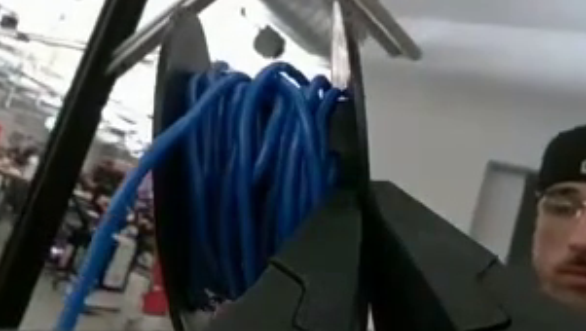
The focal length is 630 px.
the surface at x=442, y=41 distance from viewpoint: 382.7 centimeters
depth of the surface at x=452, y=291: 6.8 centimeters
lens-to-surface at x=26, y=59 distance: 491.6 centimeters
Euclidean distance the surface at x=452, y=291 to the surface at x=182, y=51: 7.3 centimeters
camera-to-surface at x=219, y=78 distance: 11.9 centimeters
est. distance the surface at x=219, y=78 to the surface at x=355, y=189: 3.6 centimeters
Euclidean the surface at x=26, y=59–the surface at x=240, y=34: 179.5 centimeters
